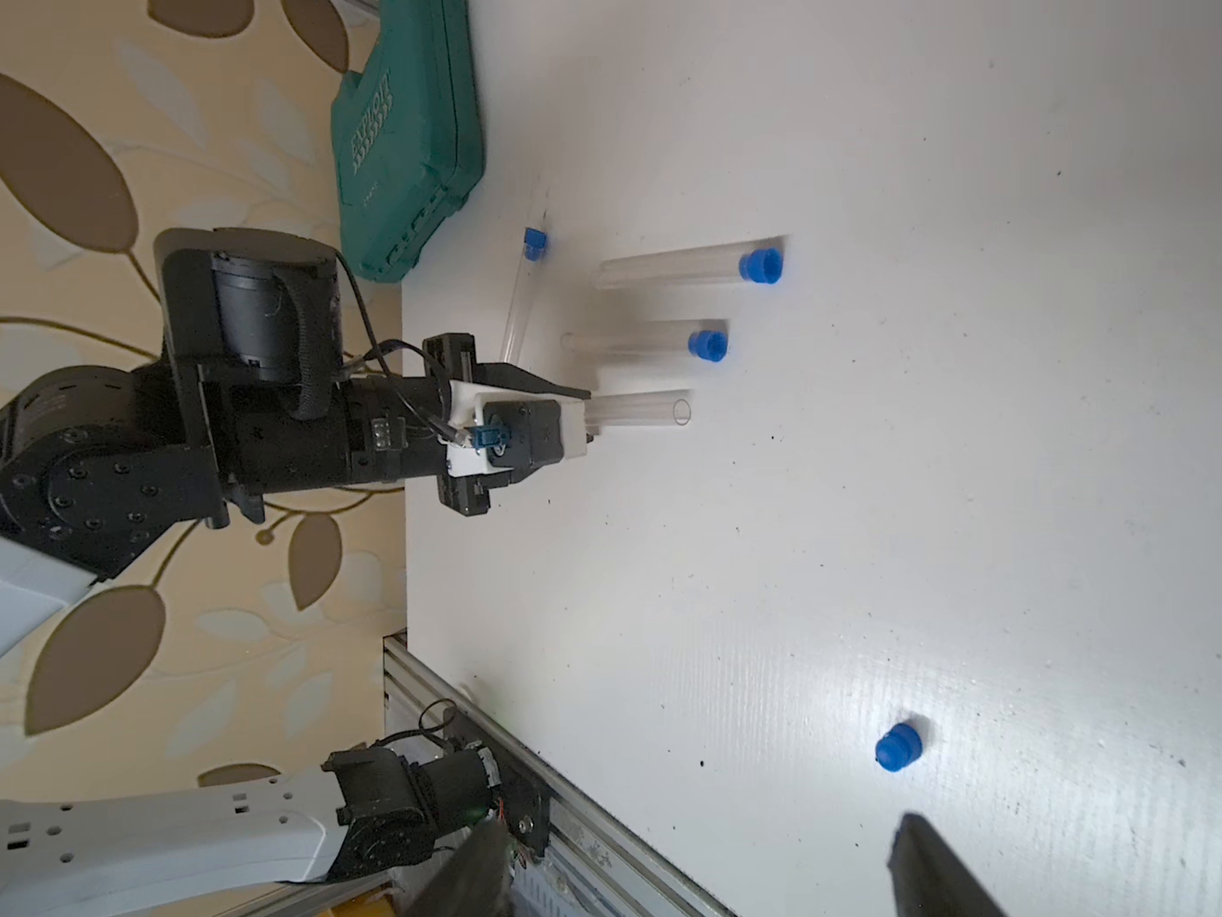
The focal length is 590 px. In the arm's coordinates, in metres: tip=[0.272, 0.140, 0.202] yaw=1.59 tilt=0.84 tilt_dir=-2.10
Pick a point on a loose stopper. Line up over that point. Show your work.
Loose stopper: pixel (895, 742)
Spot straight below the gripper: (1031, 633)
Gap right in the picture ≈ -0.050 m
Gap up in the picture ≈ -0.054 m
Picture right, in the arm's axes = (cos(yaw), sin(yaw)) = (cos(1.59), sin(1.59)) = (-0.019, 1.000)
Picture up, in the arm's axes = (-sin(yaw), cos(yaw)) = (-1.000, -0.019)
Move = gap right * picture right + gap up * picture up = -0.050 * (-0.019, 1.000) + (-0.054) * (-1.000, -0.019) = (0.055, -0.049) m
Goal = tip + move = (0.272, 0.140) + (0.055, -0.049) = (0.327, 0.091) m
Length of the move = sqrt(0.055^2 + (-0.049)^2) = 0.074 m
Already lined up (within 0.02 m)? 0.074 >= 0.02, so no
